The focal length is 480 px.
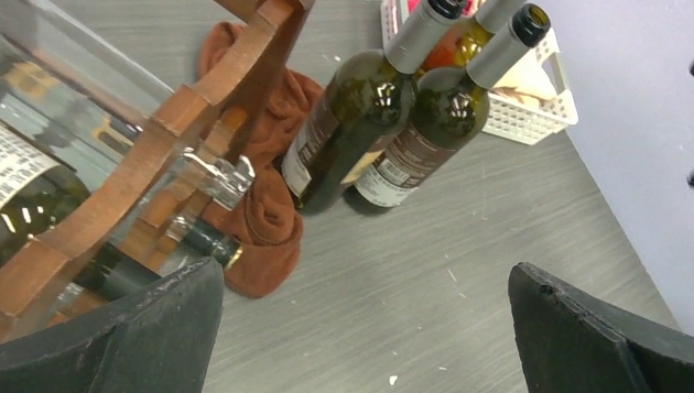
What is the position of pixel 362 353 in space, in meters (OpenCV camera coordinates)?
(0.017, 0.163, 0.486)

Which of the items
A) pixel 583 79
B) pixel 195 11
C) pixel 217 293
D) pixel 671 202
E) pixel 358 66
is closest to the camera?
pixel 217 293

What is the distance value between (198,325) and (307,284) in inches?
14.62

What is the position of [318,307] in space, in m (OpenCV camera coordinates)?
(-0.028, 0.115, 0.490)

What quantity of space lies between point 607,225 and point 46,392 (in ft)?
2.717

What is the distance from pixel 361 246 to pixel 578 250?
14.43 inches

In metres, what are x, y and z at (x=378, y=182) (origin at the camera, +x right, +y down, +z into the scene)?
(0.034, -0.015, 0.501)

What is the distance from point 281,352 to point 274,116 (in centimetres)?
24.6

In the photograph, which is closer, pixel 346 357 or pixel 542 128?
pixel 346 357

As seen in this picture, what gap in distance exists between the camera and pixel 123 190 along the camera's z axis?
0.722 feet

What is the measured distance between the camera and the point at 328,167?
1.452 feet

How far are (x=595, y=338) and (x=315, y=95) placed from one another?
20.31 inches

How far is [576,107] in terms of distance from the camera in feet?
2.672

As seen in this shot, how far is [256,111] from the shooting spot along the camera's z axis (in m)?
0.377

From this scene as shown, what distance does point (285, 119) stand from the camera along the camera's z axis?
523mm

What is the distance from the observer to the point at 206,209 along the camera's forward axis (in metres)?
0.456

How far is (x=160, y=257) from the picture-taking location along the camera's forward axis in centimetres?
41.0

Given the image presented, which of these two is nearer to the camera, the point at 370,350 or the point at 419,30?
the point at 419,30

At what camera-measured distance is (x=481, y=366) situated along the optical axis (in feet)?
1.764

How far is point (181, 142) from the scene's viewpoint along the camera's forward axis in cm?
23.2

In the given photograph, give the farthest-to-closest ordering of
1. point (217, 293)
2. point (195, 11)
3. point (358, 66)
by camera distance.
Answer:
point (195, 11), point (358, 66), point (217, 293)

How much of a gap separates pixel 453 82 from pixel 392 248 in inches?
8.85

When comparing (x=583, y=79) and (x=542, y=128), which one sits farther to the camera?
(x=583, y=79)
